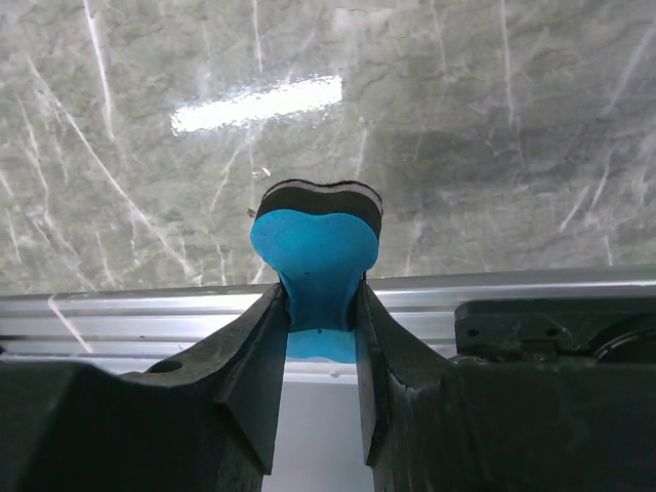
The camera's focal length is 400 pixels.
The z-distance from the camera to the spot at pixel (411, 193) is 19 centimeters.
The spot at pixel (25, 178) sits 24 centimeters from the camera.
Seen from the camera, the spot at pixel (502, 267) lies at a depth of 21 centimeters.
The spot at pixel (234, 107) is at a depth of 18 centimeters.
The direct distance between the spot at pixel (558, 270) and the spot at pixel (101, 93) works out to 24 centimeters.
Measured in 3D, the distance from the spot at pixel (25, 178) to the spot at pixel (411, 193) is 23 centimeters.
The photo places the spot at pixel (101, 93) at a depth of 19 centimeters.
